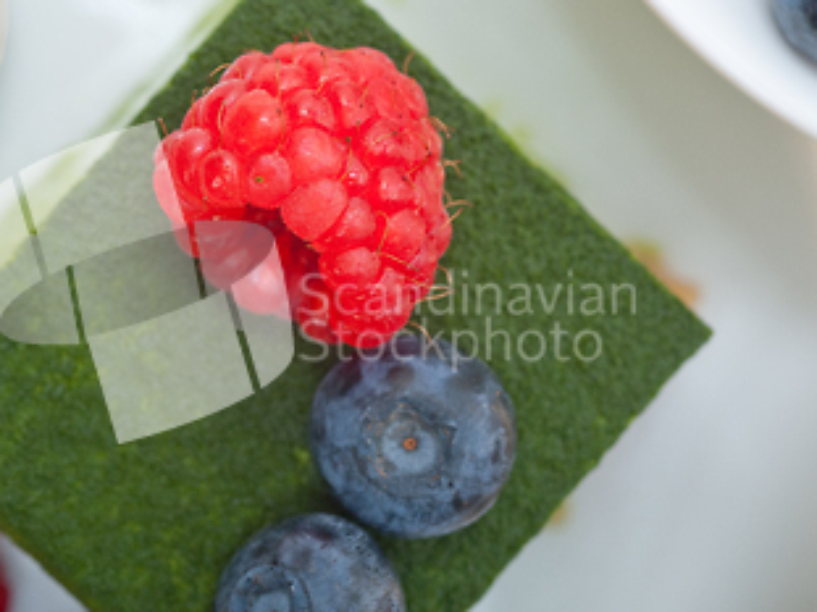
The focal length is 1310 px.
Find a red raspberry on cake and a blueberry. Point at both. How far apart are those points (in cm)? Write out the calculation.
Red raspberry on cake: at (319, 182), depth ≈ 8.7 cm
Blueberry: at (413, 437), depth ≈ 9.6 cm
Difference across the image ≈ 1.9 cm
Depth difference = 9.6 - 8.7 = 0.9 cm
Distance = √(difference across the image² + depth difference²) = √(1.9² + 0.9²) = 2.1 cm
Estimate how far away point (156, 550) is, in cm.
10.4
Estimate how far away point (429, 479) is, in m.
0.096
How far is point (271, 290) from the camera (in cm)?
9.5
